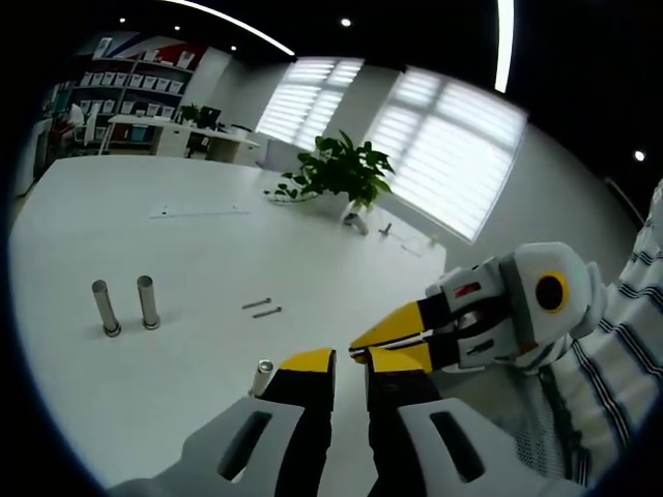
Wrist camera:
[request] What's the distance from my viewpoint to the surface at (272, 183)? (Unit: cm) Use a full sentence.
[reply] The camera is separated from the surface at (272, 183) by 99.8cm.
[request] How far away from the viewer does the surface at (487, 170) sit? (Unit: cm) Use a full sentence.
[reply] From the lens, the surface at (487, 170) is about 191.5cm away.
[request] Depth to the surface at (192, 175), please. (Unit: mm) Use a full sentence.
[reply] Along the camera's viewing axis, the surface at (192, 175) is 616mm out.
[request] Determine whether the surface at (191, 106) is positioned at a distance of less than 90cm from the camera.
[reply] no
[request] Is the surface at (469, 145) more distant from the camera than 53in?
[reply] yes
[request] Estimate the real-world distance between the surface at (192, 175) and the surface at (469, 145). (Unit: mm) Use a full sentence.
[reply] The segment joining the surface at (192, 175) and the surface at (469, 145) has a length of 2532mm.
